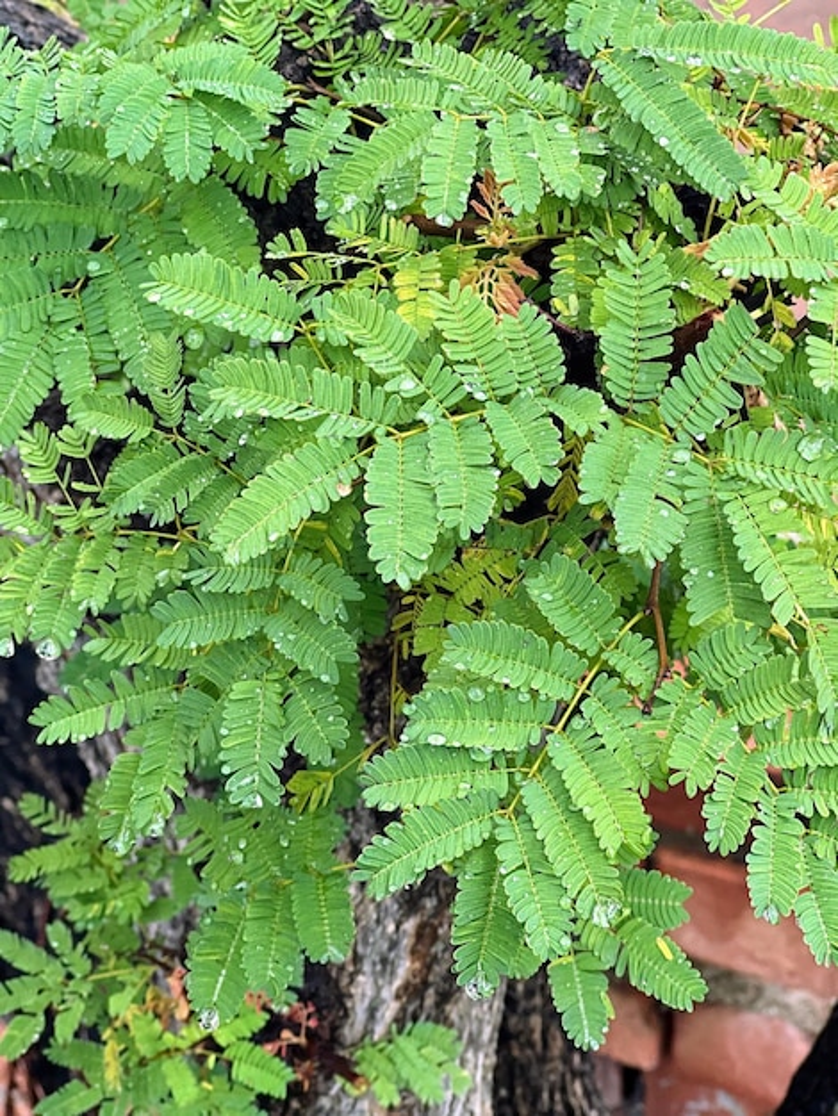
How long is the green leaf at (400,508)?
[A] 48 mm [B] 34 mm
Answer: [A] 48 mm
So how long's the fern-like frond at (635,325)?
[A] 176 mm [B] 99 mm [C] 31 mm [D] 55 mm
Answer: [D] 55 mm
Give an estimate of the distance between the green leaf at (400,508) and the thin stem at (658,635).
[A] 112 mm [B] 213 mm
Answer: [A] 112 mm
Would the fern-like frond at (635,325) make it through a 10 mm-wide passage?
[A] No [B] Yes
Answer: [A] No
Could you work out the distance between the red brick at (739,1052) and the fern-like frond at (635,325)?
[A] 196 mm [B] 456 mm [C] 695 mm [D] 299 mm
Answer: [C] 695 mm
